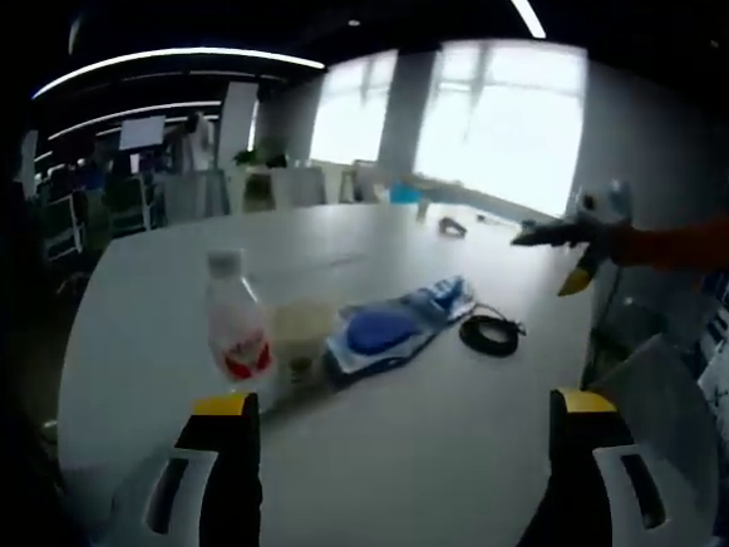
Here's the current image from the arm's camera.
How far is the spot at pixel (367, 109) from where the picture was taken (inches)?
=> I'd estimate 125.8 in.
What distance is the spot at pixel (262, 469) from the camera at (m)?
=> Its depth is about 0.188 m.
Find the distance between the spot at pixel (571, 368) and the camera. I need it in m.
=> Its depth is about 0.343 m.
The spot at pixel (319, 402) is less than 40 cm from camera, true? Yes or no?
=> yes
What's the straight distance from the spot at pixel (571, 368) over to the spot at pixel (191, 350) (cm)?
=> My estimate is 61.8 cm.
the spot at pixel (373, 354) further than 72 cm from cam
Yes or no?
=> no
